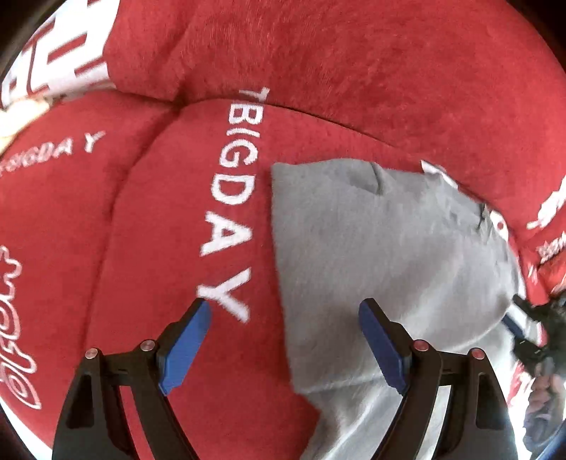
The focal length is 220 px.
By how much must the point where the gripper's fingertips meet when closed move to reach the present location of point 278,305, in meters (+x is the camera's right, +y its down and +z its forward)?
(-0.003, 0.007, 0.008)

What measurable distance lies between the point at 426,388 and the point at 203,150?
0.216 metres

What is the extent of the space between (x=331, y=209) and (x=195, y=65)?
0.181 metres

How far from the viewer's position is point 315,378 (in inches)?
4.22

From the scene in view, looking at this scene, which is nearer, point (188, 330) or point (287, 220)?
point (188, 330)

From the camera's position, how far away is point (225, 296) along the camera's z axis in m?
0.135

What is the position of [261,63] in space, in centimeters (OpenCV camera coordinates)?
(-1.8, -15.1, 14.2)

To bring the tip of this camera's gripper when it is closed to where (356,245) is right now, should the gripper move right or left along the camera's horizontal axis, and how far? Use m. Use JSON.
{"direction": "right", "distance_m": 0.052}

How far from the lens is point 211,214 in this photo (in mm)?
154

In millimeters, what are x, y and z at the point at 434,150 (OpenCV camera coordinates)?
(176, -104, 193)

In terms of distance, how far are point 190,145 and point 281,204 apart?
0.110 m

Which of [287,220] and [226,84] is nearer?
[287,220]

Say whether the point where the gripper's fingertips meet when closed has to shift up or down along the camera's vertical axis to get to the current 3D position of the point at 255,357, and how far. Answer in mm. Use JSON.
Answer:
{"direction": "down", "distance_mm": 40}

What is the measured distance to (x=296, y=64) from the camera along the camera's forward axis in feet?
0.455

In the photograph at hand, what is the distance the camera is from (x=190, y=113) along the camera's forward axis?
0.199m

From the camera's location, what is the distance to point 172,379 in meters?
0.065

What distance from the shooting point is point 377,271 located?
0.144 metres

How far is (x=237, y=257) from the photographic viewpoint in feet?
0.477

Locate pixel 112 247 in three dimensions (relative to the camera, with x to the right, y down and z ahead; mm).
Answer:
(-141, 6, 141)

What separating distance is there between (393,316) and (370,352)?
0.035 m

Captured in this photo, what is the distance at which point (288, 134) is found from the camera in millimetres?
188

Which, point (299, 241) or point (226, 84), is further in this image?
point (226, 84)

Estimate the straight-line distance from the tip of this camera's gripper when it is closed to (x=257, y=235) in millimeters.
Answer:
47

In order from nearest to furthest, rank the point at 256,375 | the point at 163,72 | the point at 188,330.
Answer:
the point at 188,330 < the point at 256,375 < the point at 163,72

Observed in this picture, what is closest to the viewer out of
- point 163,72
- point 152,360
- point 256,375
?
point 152,360

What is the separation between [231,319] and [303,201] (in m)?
0.092

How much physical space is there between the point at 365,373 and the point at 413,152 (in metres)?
0.236
